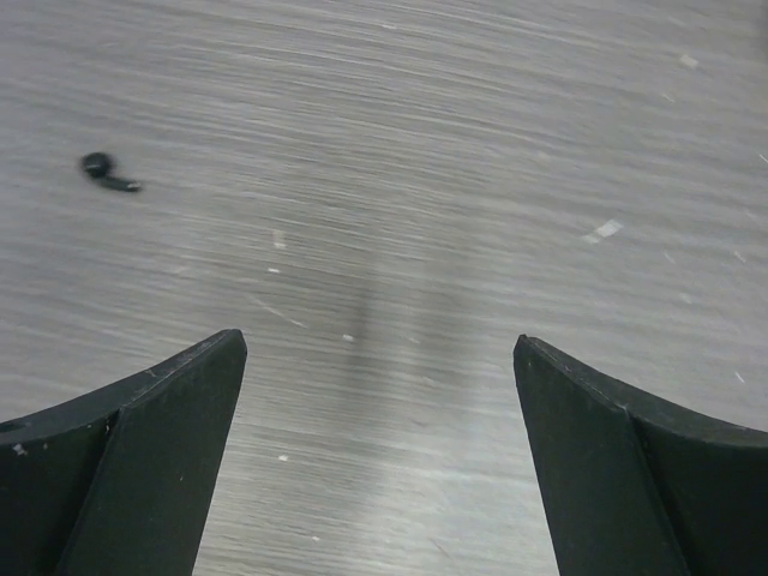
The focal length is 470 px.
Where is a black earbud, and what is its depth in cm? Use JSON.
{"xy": [97, 165], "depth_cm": 25.7}
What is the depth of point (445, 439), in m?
0.25
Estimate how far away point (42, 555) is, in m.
0.07
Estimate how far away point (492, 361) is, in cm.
26.0
